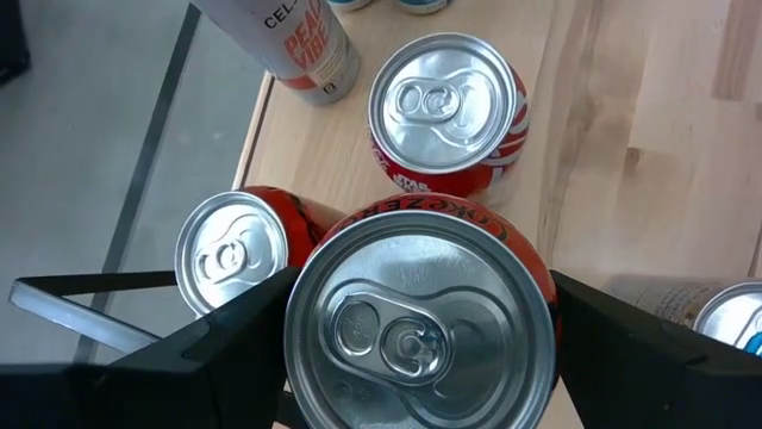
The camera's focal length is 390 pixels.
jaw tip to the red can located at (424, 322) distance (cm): 3
